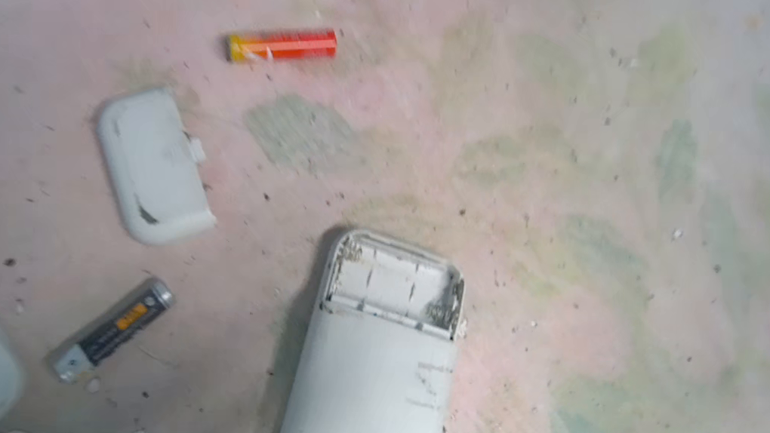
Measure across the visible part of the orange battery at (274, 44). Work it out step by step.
Physical span ≈ 4.4 cm
Edge pixels: (228, 48), (337, 41)
Span in the image = √((337 − 228)² + (48 − 41)²) = 109 px
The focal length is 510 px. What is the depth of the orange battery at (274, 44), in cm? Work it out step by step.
Depth = focal length × physical span / span in the image = 510 × 4.4 / 109 = 20.6 cm
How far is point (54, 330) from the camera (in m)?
0.18
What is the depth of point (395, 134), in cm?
21.4
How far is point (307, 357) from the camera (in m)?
0.18
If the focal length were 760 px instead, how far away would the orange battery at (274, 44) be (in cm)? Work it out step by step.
Depth = focal length × physical span / span in the image = 760 × 4.4 / 109 = 30.7 cm
